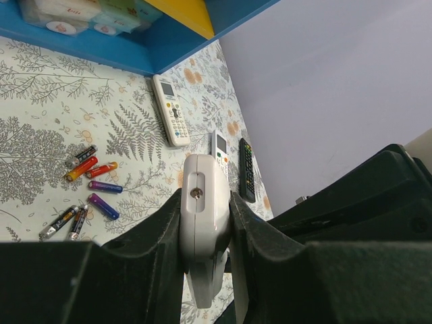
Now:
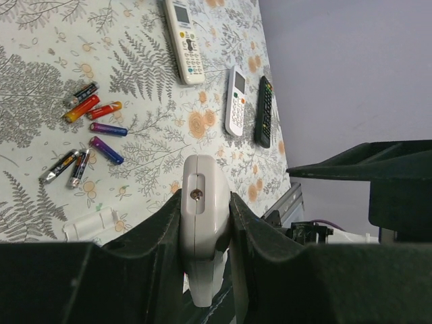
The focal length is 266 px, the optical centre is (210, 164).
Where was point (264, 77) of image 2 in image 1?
[242, 139]
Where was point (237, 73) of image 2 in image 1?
[218, 135]
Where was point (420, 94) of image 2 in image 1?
[380, 144]
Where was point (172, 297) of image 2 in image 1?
on the gripper
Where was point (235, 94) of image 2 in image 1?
[219, 153]
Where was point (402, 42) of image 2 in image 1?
[355, 103]
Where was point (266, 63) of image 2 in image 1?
[243, 127]
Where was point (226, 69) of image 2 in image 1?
[208, 133]
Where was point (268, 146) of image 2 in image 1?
[254, 201]
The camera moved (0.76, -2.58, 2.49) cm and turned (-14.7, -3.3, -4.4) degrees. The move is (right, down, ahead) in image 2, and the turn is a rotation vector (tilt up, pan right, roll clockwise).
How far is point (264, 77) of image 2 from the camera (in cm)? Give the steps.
In image 1: (242, 139)
Lens distortion: small
With the camera's turn undone = (242, 139) rotated by (14.7, 3.3, 4.4) degrees = (265, 70)
Parallax in y = 70 − 77 = -7 px, too small to triangulate
Estimated depth ≈ 65.6 cm
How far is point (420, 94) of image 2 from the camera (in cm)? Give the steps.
In image 1: (380, 144)
Lens distortion: small
With the camera's turn undone = (380, 144) rotated by (14.7, 3.3, 4.4) degrees = (416, 85)
Parallax in y = 85 − 94 = -9 px, too small to triangulate
Estimated depth ≈ 59.3 cm
